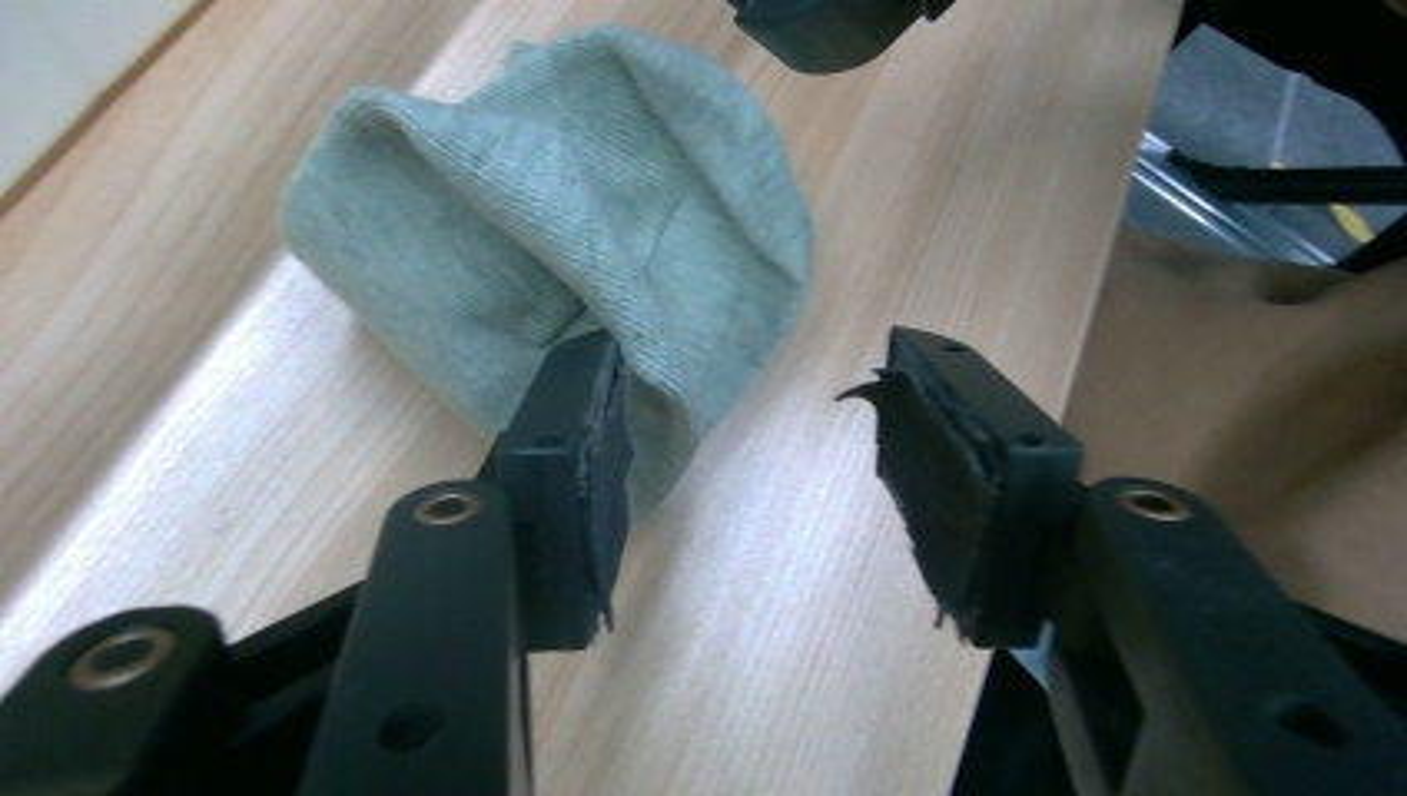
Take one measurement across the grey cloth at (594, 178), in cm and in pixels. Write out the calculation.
True size: about 7.1 cm
Endpoints: (435, 387), (689, 55)
Apparent size = sqrt((689 - 435)^2 + (387 - 55)^2) = 418 px
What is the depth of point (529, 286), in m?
0.112
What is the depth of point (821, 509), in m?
0.161
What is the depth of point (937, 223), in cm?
18.9
